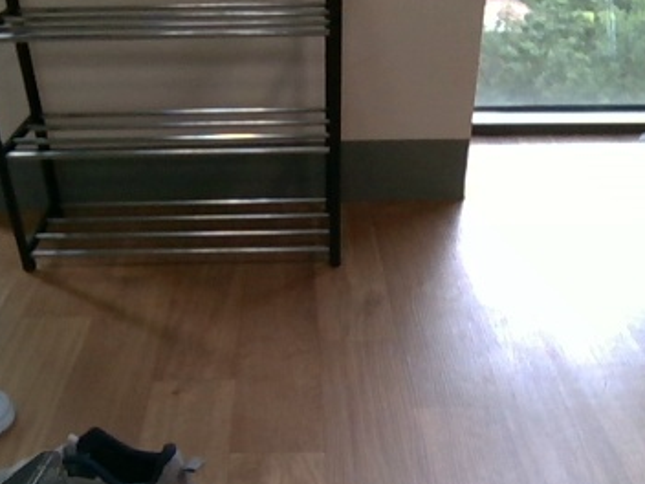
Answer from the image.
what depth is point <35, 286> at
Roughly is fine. 113 cm.
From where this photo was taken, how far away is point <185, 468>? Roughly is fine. 67 cm.
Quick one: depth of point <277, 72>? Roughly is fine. 127 cm.
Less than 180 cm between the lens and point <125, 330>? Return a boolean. True
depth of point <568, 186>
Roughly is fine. 148 cm.
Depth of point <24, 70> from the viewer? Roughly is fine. 124 cm.
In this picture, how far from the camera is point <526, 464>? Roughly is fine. 81 cm.
